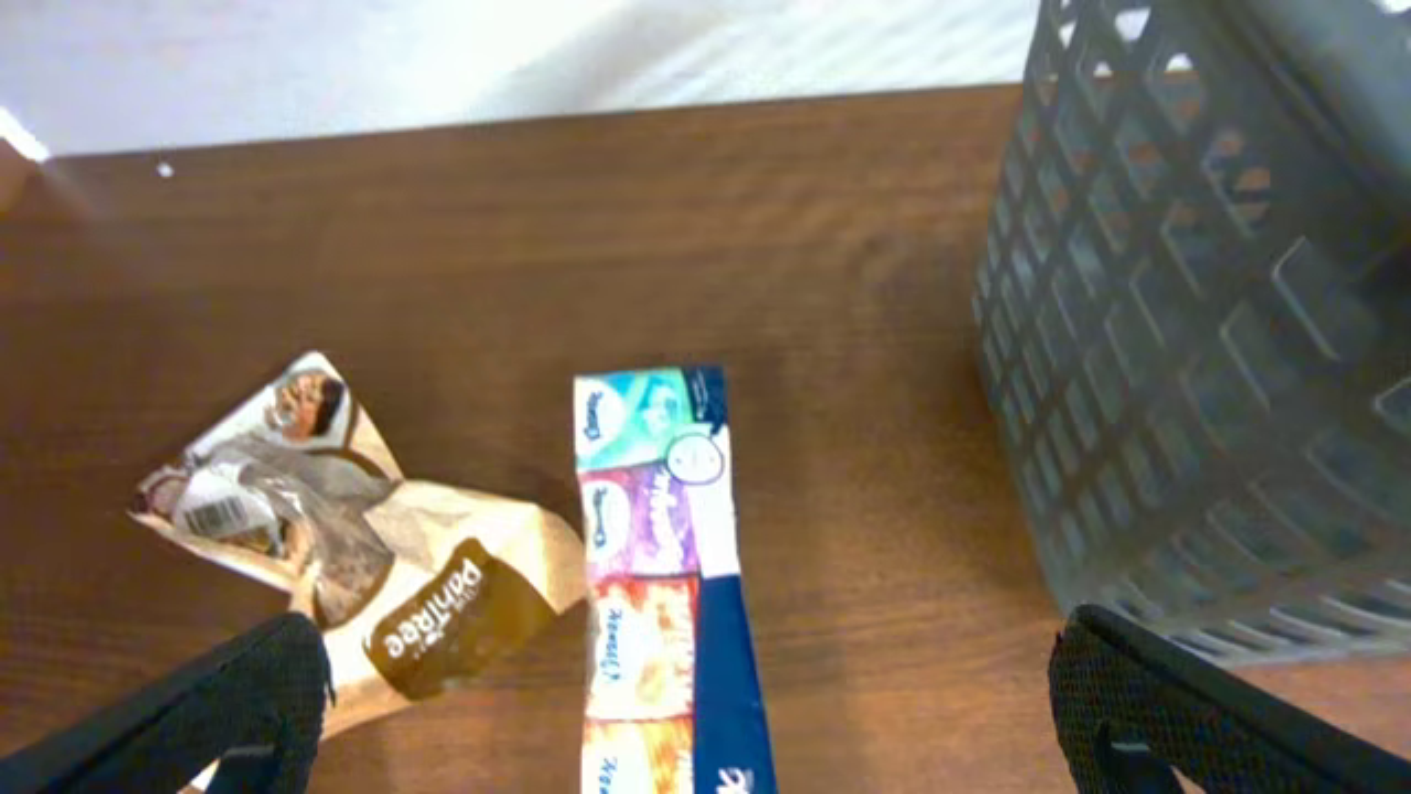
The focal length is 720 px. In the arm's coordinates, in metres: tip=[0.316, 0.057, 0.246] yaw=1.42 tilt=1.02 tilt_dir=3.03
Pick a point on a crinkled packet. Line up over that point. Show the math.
Crinkled packet: pixel (428, 570)
Where the gripper would land: (736, 775)
Gap right in the picture ≈ -0.137 m
Gap up in the picture ≈ 0.081 m
Picture right, in the arm's axes = (cos(yaw), sin(yaw)) = (cos(1.42), sin(1.42)) = (0.150, 0.989)
Picture up, in the arm's axes = (-sin(yaw), cos(yaw)) = (-0.989, 0.150)
Move = gap right * picture right + gap up * picture up = -0.137 * (0.150, 0.989) + 0.081 * (-0.989, 0.150) = (-0.101, -0.123) m
New position = tip + move = (0.316, 0.057) + (-0.101, -0.123) = (0.215, -0.066) m
Length of the move = sqrt((-0.101)^2 + (-0.123)^2) = 0.159 m
Already lined up (within 0.02 m)? 0.159 >= 0.02, so no
